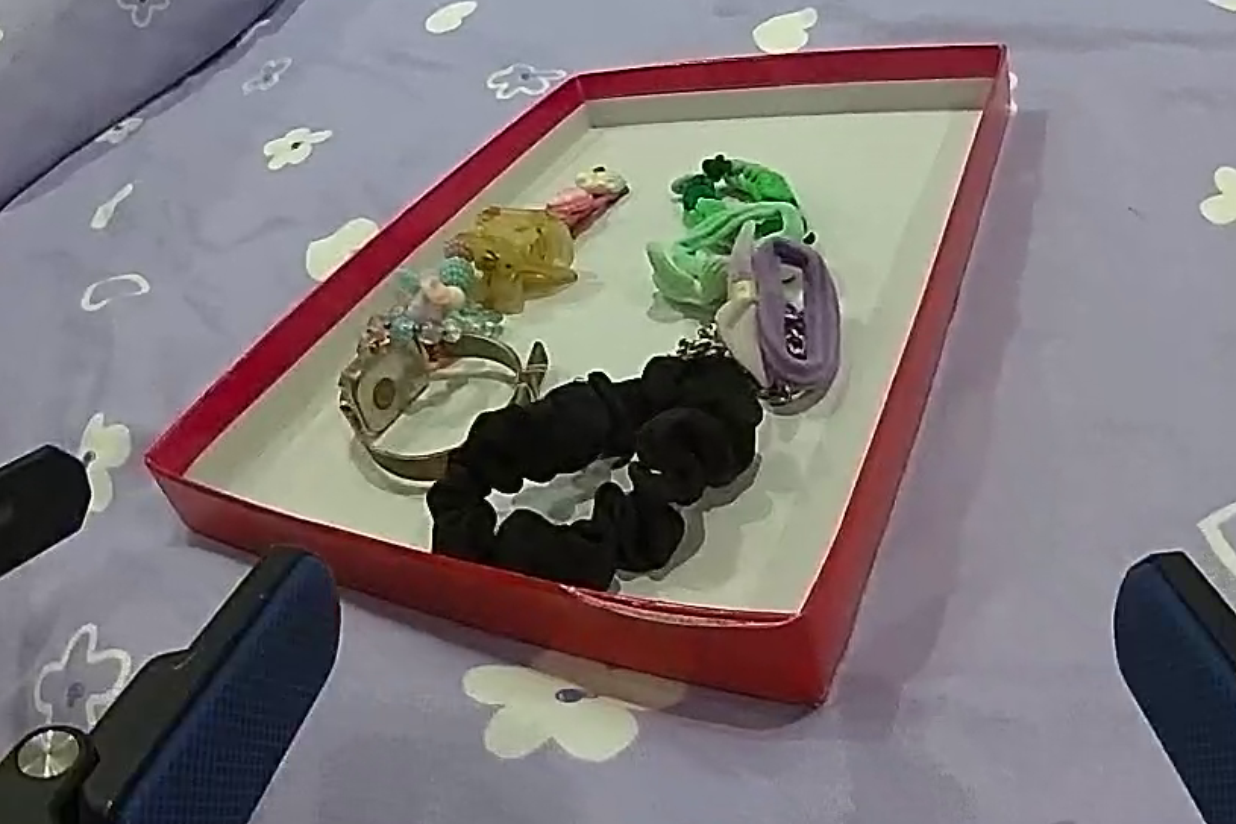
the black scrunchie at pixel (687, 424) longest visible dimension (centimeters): 8.0
